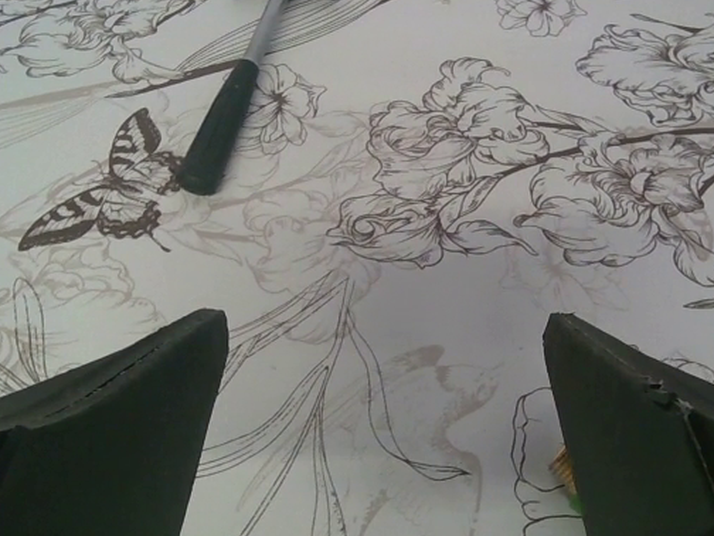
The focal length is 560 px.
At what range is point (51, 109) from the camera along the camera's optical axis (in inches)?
11.53

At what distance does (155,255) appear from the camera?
0.249m

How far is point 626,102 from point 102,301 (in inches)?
10.85

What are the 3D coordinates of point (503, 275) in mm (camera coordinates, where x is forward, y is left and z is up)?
(240, -64, -3)

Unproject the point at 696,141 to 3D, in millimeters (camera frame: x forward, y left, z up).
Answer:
(274, -176, 66)

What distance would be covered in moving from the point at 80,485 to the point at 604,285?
8.44 inches

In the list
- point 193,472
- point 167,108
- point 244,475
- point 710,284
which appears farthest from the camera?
point 167,108

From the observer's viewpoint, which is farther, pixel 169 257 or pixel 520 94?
pixel 520 94

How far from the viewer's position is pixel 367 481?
20.2 centimetres

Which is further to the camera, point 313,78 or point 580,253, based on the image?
point 313,78

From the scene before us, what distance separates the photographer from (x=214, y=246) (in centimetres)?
25.1

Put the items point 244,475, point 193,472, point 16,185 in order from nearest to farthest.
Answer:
point 193,472 → point 244,475 → point 16,185

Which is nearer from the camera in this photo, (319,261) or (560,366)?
(560,366)

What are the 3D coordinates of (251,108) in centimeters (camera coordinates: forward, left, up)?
(29.0, 5.4, 8.3)

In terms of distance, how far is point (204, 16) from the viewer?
1.069 ft

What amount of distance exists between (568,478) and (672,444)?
128mm

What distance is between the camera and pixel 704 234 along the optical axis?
0.811 ft

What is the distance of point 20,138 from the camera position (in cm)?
28.4

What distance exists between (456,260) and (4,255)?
0.198 m

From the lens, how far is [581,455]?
11.9cm

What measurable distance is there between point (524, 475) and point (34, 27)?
0.346 meters

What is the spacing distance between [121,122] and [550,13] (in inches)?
9.88

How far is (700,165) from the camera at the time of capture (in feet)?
0.875
